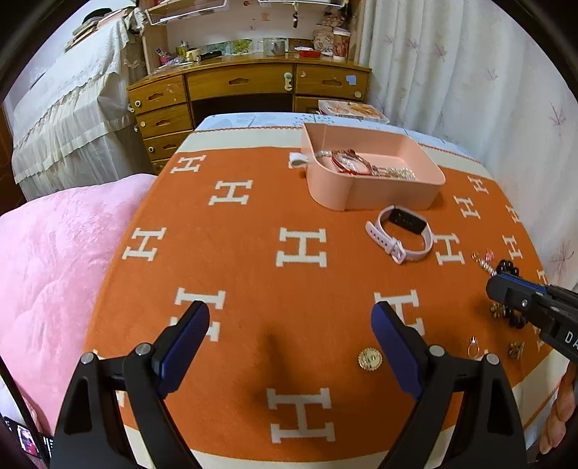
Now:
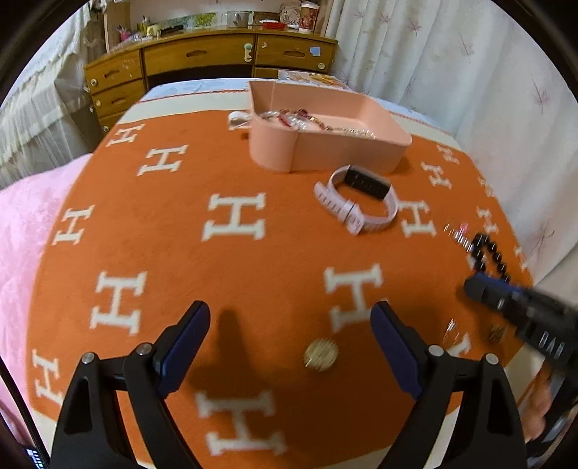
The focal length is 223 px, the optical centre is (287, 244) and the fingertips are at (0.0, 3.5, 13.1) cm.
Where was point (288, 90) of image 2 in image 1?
[338, 132]
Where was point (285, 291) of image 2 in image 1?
[344, 310]
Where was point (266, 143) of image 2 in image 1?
[325, 185]
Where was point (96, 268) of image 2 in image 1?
[174, 284]
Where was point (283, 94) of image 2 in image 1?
[334, 135]
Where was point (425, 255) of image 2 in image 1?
[455, 281]
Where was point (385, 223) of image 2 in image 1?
[423, 253]
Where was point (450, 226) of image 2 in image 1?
[477, 255]
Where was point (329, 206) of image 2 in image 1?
[378, 240]
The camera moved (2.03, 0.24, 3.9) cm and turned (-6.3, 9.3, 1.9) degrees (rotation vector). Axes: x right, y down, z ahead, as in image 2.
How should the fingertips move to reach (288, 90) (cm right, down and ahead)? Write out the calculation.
Match in image 1: (338, 132)
Lens distortion: too large to triangulate
Depth by eye ≈ 23.6 cm
Right of the camera ≈ 0.0 cm
Down from the camera ≈ -19.8 cm
From the fingertips = (right, down, depth) − fingertips = (0.0, -19.8, 23.6) − (0.0, 3.5, 13.1) = (0.0, -23.3, 10.5) cm
Between the fingers? no
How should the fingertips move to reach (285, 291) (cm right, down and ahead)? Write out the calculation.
Match in image 1: (344, 310)
Lens distortion: too large to triangulate
Depth by eye ≈ 14.5 cm
Right of the camera = (x − centre x) × depth / focal length = (285 − 287) × 14.5 / 223 = -0.1 cm
Down from the camera = (y − centre y) × depth / focal length = (291 − 244) × 14.5 / 223 = 3.1 cm
From the fingertips = (right, down, depth) − fingertips = (-0.1, 3.1, 14.5) − (0.0, 3.5, 13.1) = (-0.1, -0.4, 1.4) cm
Between the fingers? maybe
